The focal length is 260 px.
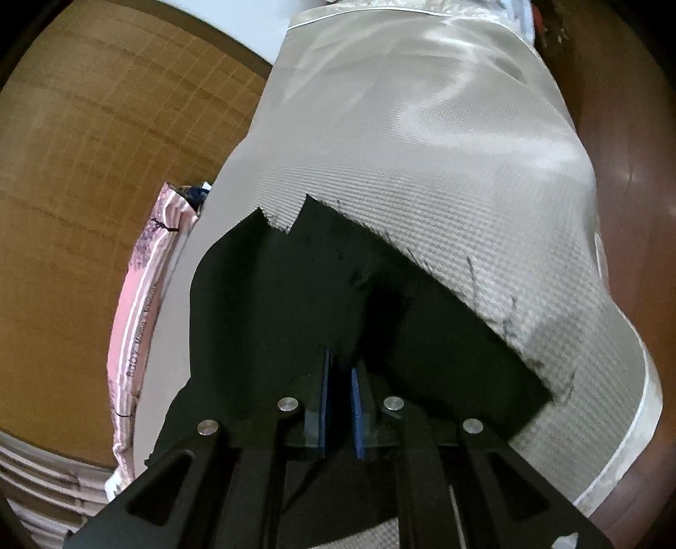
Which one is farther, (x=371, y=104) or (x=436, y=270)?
(x=371, y=104)

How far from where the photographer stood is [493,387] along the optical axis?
3.16 inches

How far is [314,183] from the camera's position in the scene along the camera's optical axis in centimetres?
20.5

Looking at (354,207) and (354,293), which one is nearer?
(354,293)

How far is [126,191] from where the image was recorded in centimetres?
46.7

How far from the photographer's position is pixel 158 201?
0.467 metres

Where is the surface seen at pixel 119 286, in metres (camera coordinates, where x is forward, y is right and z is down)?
(0.561, -0.621, 0.005)

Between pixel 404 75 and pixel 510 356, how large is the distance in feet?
1.119

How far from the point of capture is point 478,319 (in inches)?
3.68

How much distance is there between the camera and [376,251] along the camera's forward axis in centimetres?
13.3

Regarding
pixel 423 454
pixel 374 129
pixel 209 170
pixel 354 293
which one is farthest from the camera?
pixel 209 170

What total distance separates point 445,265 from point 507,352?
48 mm

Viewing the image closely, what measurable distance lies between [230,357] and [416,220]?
0.487 feet

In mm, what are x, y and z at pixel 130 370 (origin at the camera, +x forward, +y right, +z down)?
(492, -528, 220)

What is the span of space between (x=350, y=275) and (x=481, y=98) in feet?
0.785

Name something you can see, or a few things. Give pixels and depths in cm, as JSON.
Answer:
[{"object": "frayed hems", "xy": [431, 281], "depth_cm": 11.2}]

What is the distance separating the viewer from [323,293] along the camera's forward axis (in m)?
0.148

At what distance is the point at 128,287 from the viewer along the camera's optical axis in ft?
1.574
